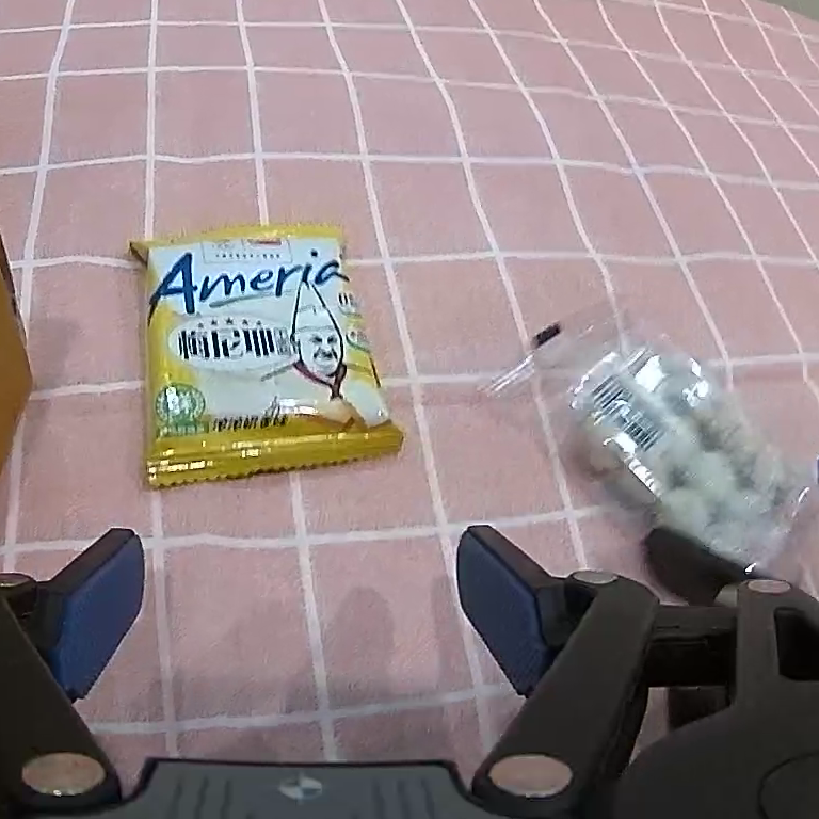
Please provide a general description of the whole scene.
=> Two packaged items rest on a checked cloth in front of a dark gripper: a printed packet and a transparent bag of pale, rounded pieces. Part of an orange-brown object is visible at the left edge.
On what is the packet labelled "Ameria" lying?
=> The packet is lying on a pink cloth with a white grid pattern.
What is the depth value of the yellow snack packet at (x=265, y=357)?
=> 21.8 centimetres
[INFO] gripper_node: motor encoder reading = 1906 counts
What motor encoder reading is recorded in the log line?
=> 1906 counts
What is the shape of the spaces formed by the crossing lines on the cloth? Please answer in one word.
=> Quadrilateral
